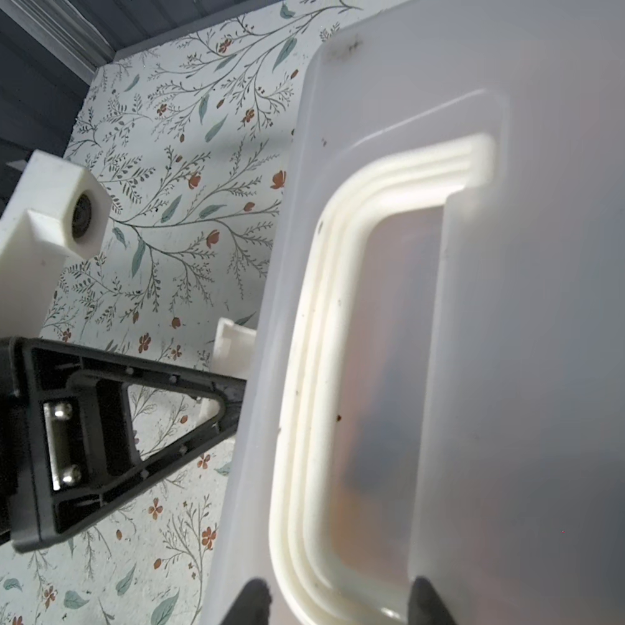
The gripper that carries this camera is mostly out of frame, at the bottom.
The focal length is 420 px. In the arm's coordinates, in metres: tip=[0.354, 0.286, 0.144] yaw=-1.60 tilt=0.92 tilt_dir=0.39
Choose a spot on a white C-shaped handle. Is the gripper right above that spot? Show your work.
White C-shaped handle: pixel (400, 190)
Spot straight below the gripper: (462, 560)
Gap right in the picture ~ 0.020 m (measured in the arm's xy plane; from this camera angle, the point appears left of the landing spot)
Gap up in the picture ~ 0.104 m
Picture right, in the arm's axes = (cos(yaw), sin(yaw)) = (cos(-1.60), sin(-1.60)) = (-0.029, -1.000)
Picture up, in the arm's axes = (-sin(yaw), cos(yaw)) = (1.000, -0.029)
Move = gap right * picture right + gap up * picture up = 0.020 * (-0.029, -1.000) + 0.104 * (1.000, -0.029) = (0.103, -0.023) m
New position = tip + move = (0.354, 0.286) + (0.103, -0.023) = (0.457, 0.263) m
Length of the move = sqrt(0.103**2 + (-0.023)**2) = 0.106 m
Lined up (within 0.02 m)? 0.106 >= 0.02, so no
